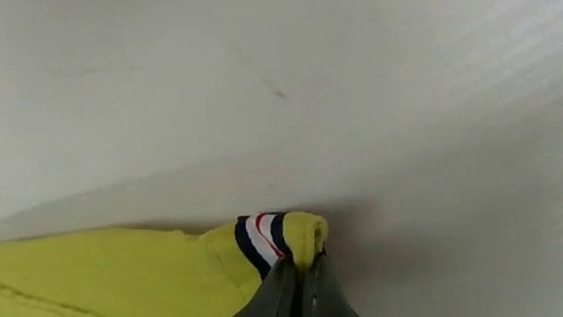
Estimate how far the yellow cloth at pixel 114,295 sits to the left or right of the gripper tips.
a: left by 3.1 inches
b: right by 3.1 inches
a: left by 3.1 inches
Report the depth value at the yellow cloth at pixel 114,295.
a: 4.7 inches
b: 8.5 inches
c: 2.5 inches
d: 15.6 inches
b: 8.5 inches
